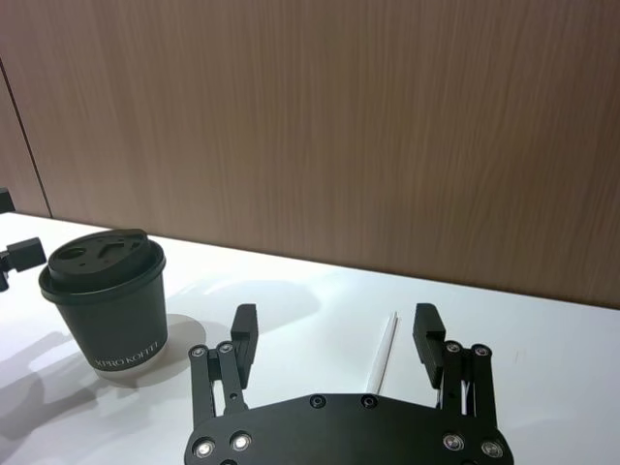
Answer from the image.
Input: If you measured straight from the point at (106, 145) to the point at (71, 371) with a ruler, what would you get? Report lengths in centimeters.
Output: 32.0 cm.
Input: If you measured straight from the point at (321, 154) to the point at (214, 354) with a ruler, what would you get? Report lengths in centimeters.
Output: 30.6 cm.
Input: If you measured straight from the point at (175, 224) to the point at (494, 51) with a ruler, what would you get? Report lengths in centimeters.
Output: 43.4 cm.
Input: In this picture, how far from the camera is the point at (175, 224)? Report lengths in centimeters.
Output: 53.8 cm.
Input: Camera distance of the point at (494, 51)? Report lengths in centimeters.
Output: 32.7 cm.
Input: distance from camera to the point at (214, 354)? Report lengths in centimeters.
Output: 15.1 cm.
